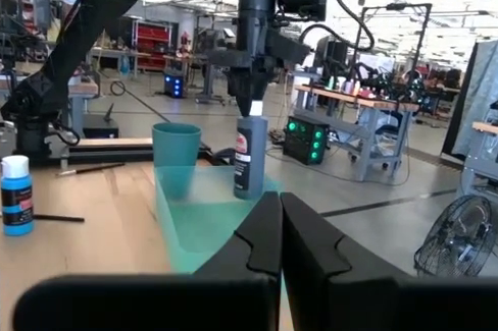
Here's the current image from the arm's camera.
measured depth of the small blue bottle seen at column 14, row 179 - 40.5 cm
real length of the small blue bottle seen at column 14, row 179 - 10.3 cm
